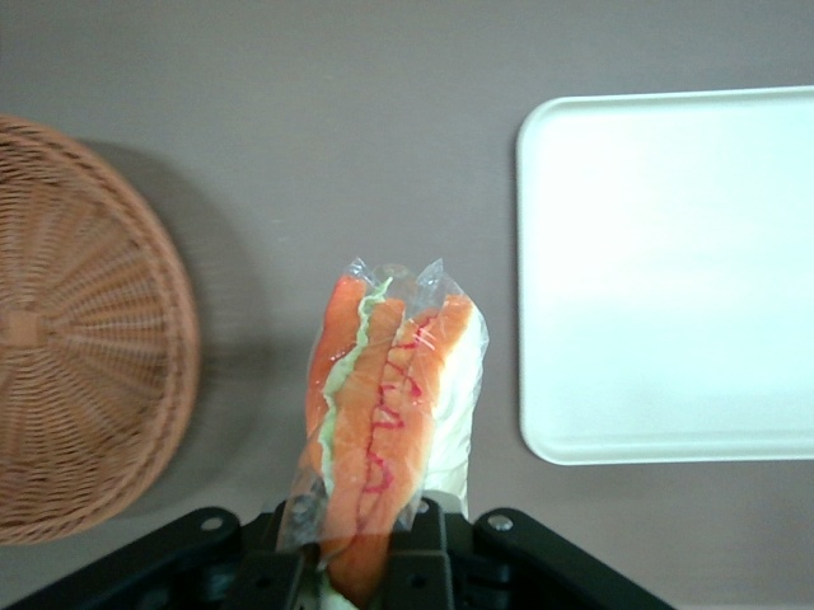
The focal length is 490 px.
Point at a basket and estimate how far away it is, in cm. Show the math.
Position in the image: (89, 343)
Endpoints: (99, 158), (99, 521)
Size in pixels = 521 - 158 = 363 px
Actual size: about 24.3 cm
Depth = focal length * actual size / size in pixels = 490 * 24.3 / 363 = 32.8 cm
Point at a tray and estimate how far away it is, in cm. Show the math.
Position in the image: (668, 273)
Endpoints: (664, 95), (669, 462)
Size in pixels = sqrt((669 - 664)^2 + (462 - 95)^2) = 367 px
Actual size: about 27.0 cm
Depth = focal length * actual size / size in pixels = 490 * 27.0 / 367 = 36.0 cm
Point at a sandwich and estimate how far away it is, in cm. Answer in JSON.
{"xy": [388, 420], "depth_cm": 12.7}
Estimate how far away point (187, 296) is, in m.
0.318
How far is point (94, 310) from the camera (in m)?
0.359
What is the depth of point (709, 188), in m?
0.352
